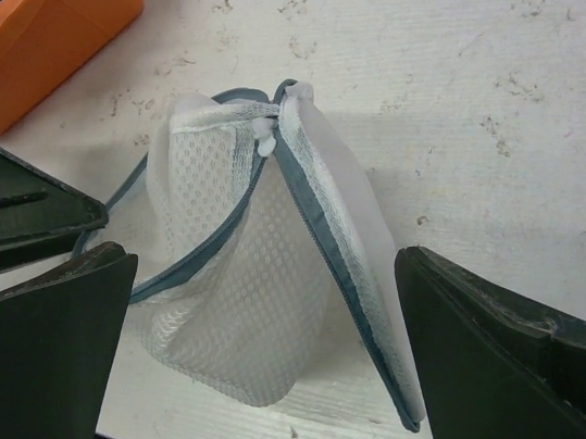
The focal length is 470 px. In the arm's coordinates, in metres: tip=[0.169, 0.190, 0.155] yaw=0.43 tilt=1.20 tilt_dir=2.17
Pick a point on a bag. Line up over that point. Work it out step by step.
Bag: pixel (247, 218)
Where the gripper would land: (369, 294)
Error right in the picture ≈ -0.016 m
Error up in the picture ≈ 0.018 m
Picture right, in the arm's axes = (cos(yaw), sin(yaw)) = (cos(0.43), sin(0.43)) = (0.909, 0.417)
Picture up, in the arm's axes = (-sin(yaw), cos(yaw)) = (-0.417, 0.909)
Move = error right × picture right + error up × picture up = -0.016 × (0.909, 0.417) + 0.018 × (-0.417, 0.909) = (-0.022, 0.010) m
New position = tip + move = (0.169, 0.190) + (-0.022, 0.010) = (0.147, 0.200) m
Distance to move = √((-0.022)² + 0.010²) = 0.024 m
Lined up before the move (within 0.02 m)? 0.024 ≥ 0.02, so no
